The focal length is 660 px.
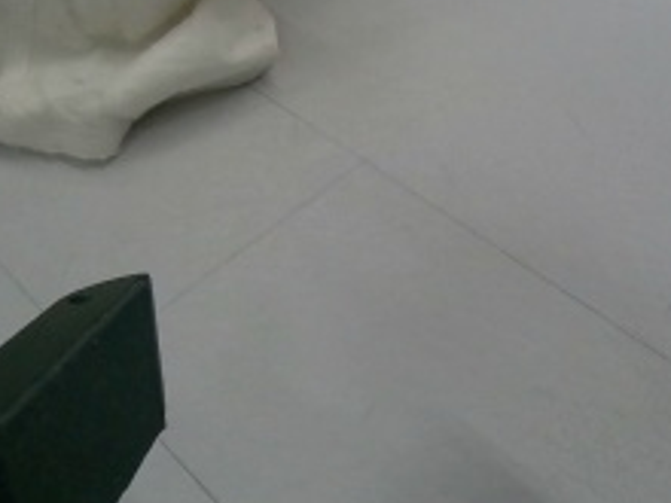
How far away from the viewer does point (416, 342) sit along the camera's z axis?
0.158 metres

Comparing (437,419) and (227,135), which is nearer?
(437,419)

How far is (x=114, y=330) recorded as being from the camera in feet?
0.269

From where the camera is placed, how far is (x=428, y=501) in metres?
0.134

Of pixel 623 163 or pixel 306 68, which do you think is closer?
pixel 623 163

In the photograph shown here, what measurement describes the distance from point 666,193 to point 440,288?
7.5cm

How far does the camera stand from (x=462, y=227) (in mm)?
180

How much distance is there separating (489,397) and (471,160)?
78 mm

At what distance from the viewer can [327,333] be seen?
0.529 ft

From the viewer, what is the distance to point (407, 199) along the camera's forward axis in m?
0.187

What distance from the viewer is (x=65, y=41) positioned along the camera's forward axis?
19.7 centimetres

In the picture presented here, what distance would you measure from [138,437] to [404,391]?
7.5cm

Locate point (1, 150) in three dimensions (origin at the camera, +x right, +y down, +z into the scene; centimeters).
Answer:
(-10.0, -3.0, 20.8)

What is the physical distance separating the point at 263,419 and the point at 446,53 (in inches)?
5.69

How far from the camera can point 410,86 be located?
8.60 inches

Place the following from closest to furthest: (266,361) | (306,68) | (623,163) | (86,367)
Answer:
(86,367) < (266,361) < (623,163) < (306,68)

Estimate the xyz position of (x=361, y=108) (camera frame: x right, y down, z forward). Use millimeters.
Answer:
(9, -46, 213)

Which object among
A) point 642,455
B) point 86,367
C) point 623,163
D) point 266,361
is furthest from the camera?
point 623,163

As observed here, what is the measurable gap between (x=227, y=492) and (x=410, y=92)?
13.7 cm

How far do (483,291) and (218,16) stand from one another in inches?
4.44

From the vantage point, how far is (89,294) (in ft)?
0.286

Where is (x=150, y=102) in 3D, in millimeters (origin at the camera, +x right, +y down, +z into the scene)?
(-54, -44, 202)

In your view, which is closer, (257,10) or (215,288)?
(215,288)
